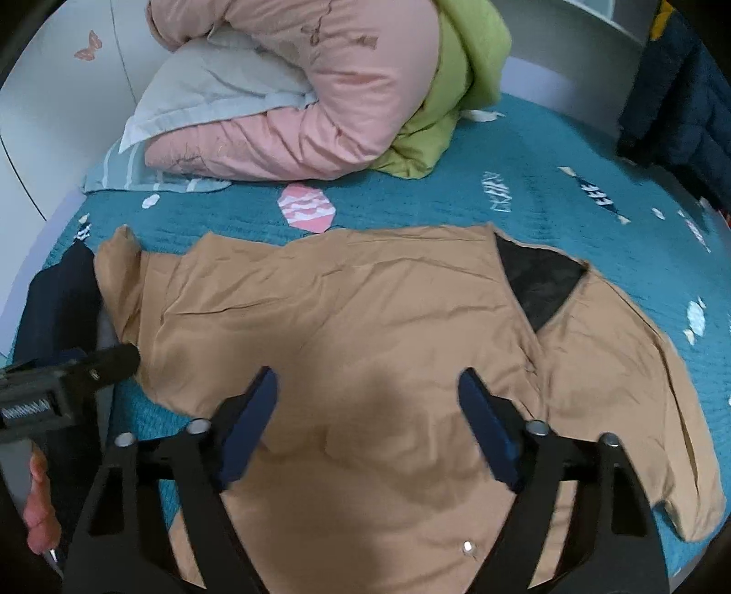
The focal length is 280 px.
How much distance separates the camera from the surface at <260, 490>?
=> 15.8 cm.
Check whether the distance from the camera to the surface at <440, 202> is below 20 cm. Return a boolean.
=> False
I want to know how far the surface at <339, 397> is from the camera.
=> 20.2 cm.
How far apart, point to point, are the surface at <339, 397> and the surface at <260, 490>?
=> 9.6 cm.
